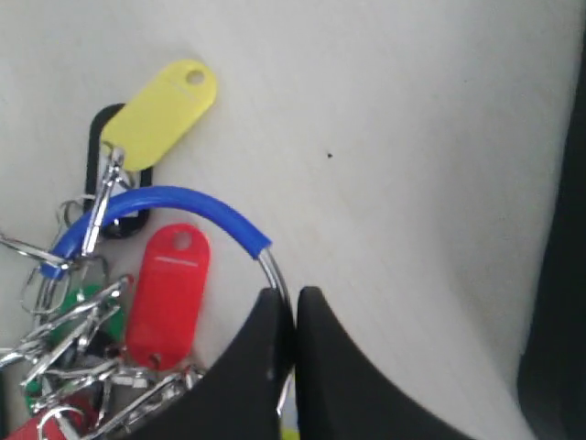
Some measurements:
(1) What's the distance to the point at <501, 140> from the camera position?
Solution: approximately 0.161 meters
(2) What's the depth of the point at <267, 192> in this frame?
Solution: approximately 0.154 meters
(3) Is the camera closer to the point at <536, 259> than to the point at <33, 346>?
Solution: no
